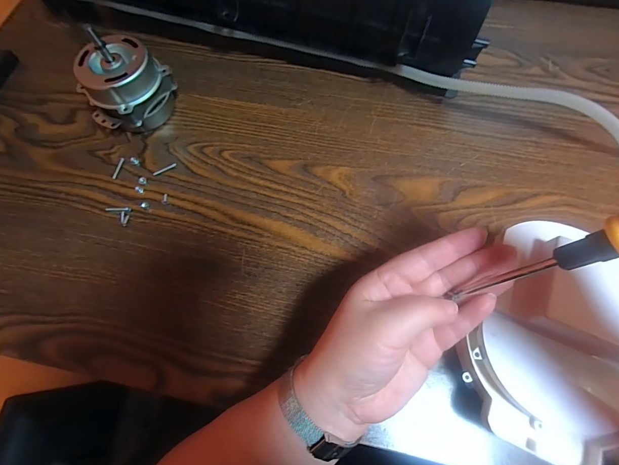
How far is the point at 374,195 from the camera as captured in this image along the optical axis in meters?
0.327

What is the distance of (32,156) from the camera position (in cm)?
35.9

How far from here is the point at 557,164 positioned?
1.090 ft

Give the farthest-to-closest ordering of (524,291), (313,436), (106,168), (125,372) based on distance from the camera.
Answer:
(106,168), (125,372), (524,291), (313,436)

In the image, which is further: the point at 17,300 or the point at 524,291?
the point at 17,300

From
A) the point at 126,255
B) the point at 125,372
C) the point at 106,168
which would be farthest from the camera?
the point at 106,168

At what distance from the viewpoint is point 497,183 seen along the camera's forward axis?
327 millimetres

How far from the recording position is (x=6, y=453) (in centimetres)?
53.6

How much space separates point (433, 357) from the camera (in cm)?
19.7

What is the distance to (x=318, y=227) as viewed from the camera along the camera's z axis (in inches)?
12.42

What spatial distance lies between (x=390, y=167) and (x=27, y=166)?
1.367 ft

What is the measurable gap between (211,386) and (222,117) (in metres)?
0.292

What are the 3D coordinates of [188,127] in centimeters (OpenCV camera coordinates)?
(-14.4, -12.5, 36.7)

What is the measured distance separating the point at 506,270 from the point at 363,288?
0.085 metres

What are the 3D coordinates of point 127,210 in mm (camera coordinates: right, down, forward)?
(-193, -23, 327)

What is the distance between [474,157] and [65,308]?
0.447m

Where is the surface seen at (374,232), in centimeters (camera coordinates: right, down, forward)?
(6.6, 0.0, 31.2)

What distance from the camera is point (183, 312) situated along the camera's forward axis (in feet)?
0.959

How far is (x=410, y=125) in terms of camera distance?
35.6 cm

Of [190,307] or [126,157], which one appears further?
[126,157]

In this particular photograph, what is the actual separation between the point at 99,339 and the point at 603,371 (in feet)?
1.355

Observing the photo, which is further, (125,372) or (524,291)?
(125,372)

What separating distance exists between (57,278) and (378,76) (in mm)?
420
